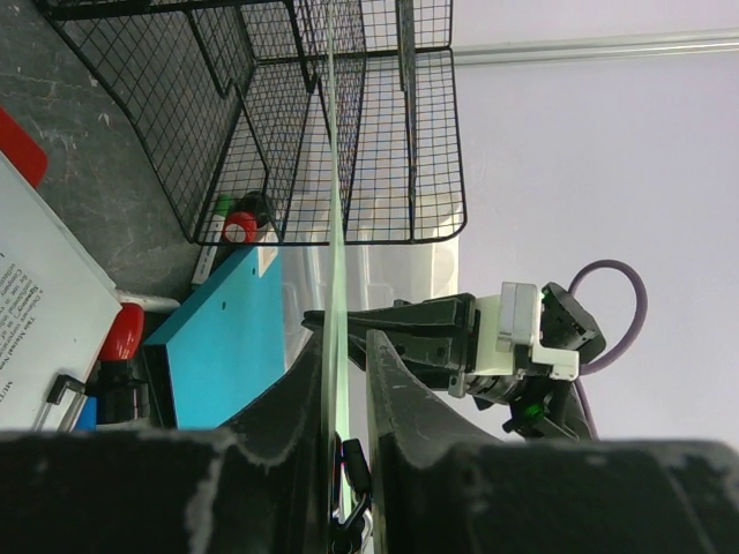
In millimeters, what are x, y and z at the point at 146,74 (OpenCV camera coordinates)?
(-178, -161, 390)

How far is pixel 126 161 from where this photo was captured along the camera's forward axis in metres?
0.367

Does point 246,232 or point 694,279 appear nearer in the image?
point 246,232

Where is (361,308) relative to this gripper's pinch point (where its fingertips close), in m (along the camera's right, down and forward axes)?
(-0.005, 0.024, 0.528)

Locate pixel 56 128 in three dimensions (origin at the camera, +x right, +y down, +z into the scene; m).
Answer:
(-0.191, -0.090, 0.296)

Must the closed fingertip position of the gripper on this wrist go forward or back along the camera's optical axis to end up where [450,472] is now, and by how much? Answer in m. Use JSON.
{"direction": "back", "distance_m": 0.116}

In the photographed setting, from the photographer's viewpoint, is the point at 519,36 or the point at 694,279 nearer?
the point at 694,279

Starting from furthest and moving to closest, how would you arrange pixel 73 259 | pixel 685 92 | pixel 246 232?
pixel 685 92 > pixel 246 232 > pixel 73 259

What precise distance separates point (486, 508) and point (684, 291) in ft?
3.211

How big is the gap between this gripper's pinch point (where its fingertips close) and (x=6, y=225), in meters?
0.169

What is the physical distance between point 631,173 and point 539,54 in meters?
0.281

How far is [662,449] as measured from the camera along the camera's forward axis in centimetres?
3.4

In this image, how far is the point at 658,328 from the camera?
853 millimetres

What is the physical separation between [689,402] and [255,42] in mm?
867

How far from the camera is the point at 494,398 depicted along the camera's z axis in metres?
0.451

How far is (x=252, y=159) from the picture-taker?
0.630 m

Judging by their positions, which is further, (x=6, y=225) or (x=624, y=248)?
(x=624, y=248)

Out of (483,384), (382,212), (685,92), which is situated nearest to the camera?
(483,384)

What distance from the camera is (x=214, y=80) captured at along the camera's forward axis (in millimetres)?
489

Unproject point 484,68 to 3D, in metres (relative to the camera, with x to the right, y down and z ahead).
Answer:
(0.222, -0.405, 0.973)

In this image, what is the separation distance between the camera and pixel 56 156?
0.973 feet

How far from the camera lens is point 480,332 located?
37.9 cm

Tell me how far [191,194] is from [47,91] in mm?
185

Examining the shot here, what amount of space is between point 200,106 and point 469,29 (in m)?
0.611

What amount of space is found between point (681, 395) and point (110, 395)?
867 mm

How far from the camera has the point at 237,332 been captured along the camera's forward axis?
0.510 metres

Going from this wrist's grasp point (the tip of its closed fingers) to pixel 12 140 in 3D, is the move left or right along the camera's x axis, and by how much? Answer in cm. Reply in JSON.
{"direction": "left", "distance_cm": 15.2}
